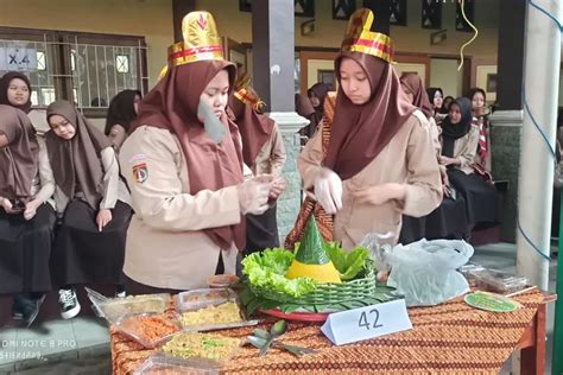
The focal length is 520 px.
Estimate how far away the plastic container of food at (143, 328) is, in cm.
114.8
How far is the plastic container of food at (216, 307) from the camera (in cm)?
122.4
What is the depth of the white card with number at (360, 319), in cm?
115.0
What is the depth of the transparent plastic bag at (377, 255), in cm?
144.6
